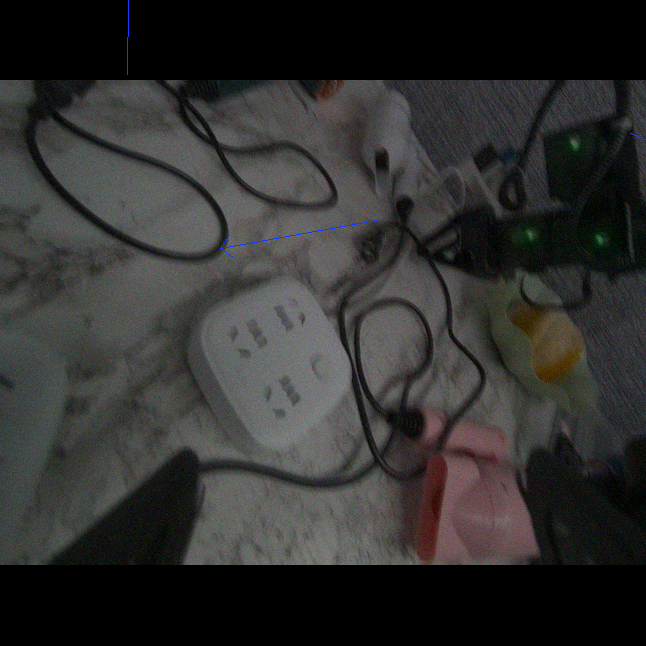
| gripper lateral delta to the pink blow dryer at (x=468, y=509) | Right by 8.3 cm. |
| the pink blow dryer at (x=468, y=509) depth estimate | 24.8 cm. |
